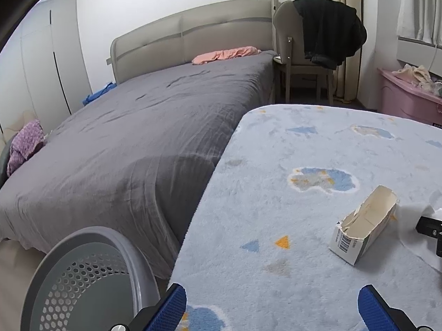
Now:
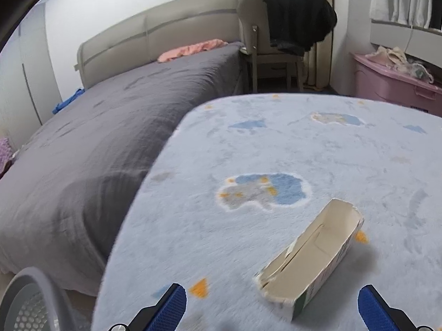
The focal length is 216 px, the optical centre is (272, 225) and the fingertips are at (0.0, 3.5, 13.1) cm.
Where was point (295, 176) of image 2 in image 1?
[346, 172]
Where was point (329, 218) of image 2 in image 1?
[374, 200]
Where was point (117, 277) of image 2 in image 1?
[202, 234]
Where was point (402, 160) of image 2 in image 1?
[424, 168]
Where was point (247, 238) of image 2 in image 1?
[316, 211]
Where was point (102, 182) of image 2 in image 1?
[177, 161]
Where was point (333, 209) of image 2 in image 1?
[378, 193]
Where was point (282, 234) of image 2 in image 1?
[341, 210]
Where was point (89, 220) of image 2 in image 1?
[161, 192]
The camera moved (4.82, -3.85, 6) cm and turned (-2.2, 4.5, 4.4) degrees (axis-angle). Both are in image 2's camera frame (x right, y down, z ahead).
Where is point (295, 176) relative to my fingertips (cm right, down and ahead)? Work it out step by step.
In image 1: (346, 172)
Lens distortion: too large to triangulate
Estimated depth ≈ 22.0 cm
Right of the camera = (x - centre x) · depth / focal length = (295 - 272) · 22.0 / 216 = 2.3 cm
Down from the camera = (y - centre y) · depth / focal length = (176 - 225) · 22.0 / 216 = -5.0 cm
Offset = (right, down, depth) - fingertips = (2.3, -5.0, 22.0) - (0.0, 3.5, 13.1) = (2.3, -8.5, 8.9) cm
If I closed now, would that point be between the fingertips? no
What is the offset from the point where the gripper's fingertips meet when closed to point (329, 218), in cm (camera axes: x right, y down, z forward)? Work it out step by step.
In image 1: (374, 200)
Lens distortion: too large to triangulate
Estimated depth ≈ 13.7 cm
Right of the camera = (x - centre x) · depth / focal length = (329 - 272) · 13.7 / 216 = 3.6 cm
Down from the camera = (y - centre y) · depth / focal length = (218 - 225) · 13.7 / 216 = -0.4 cm
Offset = (right, down, depth) - fingertips = (3.6, -0.4, 13.7) - (0.0, 3.5, 13.1) = (3.6, -3.9, 0.6) cm
If I closed now, would that point be between the fingertips? no
